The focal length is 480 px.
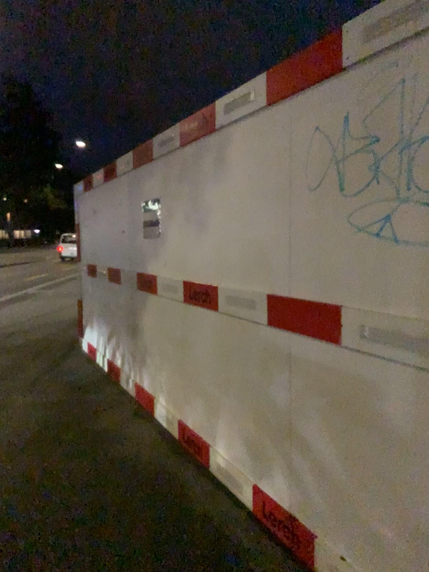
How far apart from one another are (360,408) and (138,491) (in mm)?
1469

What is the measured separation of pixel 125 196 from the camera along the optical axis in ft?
14.3

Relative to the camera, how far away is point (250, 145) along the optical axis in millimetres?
2342

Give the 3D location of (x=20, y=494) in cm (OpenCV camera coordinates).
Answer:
(-107, 118, 264)

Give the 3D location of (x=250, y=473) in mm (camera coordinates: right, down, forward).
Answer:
(189, 1000, 2471)

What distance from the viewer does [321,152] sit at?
1865 mm

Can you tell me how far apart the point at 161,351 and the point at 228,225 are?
146 centimetres

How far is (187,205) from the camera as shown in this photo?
3102 mm

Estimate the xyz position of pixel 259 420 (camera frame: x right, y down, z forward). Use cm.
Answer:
(23, 70, 239)

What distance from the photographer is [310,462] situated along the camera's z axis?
202 cm

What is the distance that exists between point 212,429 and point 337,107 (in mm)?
1963

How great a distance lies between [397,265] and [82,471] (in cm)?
225

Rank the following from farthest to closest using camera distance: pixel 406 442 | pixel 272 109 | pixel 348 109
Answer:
pixel 272 109, pixel 348 109, pixel 406 442

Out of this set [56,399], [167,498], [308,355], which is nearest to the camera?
[308,355]

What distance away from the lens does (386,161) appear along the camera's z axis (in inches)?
61.9

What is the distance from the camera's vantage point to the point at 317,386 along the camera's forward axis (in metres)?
1.96

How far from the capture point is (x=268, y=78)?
2135mm

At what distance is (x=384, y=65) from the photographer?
5.07 feet

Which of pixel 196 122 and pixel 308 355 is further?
pixel 196 122

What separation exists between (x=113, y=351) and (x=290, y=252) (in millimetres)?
3189

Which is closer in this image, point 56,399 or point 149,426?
point 149,426

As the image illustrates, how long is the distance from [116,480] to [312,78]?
7.65ft

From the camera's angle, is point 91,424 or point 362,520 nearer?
point 362,520
